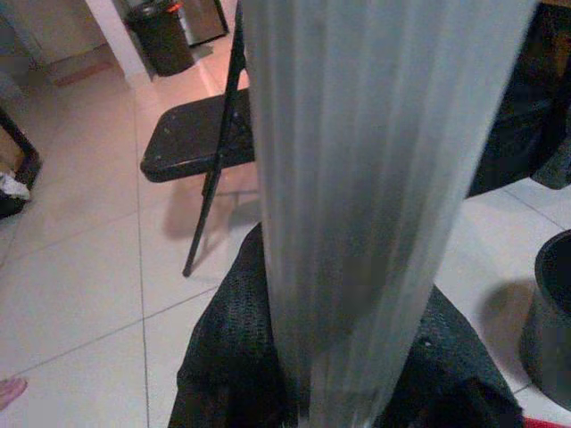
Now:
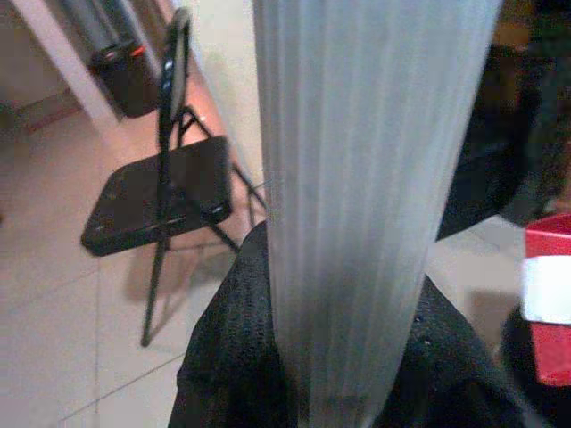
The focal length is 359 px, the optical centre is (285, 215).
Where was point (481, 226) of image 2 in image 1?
[513, 186]
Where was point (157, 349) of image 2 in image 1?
[197, 279]
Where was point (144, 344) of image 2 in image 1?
[186, 274]
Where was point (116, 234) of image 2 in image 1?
[173, 162]
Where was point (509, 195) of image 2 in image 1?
[545, 157]
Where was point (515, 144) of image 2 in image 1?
[557, 106]
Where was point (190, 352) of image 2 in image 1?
on the gripper
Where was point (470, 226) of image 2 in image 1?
[502, 186]
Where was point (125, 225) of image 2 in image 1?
[181, 155]
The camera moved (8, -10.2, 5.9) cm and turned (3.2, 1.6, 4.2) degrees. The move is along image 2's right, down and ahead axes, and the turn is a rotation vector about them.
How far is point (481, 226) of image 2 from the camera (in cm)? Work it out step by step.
Same point in image 1: (513, 186)
Lens distortion: small
Corrected for the turn = (513, 186) rotated by (-3.2, -1.6, -4.2) degrees = (496, 191)
Disparity in y = 191 - 226 = -35 px
Pixels from centre = 191 - 215 = -24 px
Depth = (focal length * move down - pixels from centre * move ahead) / disparity = (359 * (-10.2) - (-24) * 5.9) / (-35) = (-3661.8 - (-141.6)) / (-35) = -3520.2 / (-35) = 100.6 cm
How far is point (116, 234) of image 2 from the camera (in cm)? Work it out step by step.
Same point in image 1: (173, 162)
Lens distortion: small
Corrected for the turn = (173, 162) rotated by (-3.2, -1.6, -4.2) degrees = (160, 191)
Disparity in x = 160 - 116 = 44 px
Pixels from centre = 160 - 285 = -125 px
Depth = (focal length * move right - pixels from centre * move ahead) / disparity = (359 * 8 - (-125) * 5.9) / 44 = (2872 - (-737.5)) / 44 = 3609.5 / 44 = 82.0 cm
